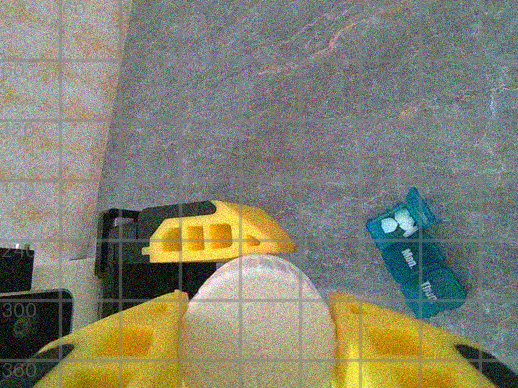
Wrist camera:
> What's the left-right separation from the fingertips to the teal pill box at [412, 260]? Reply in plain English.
Best guess: 0.117m right.
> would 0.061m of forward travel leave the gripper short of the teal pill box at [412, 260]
Yes
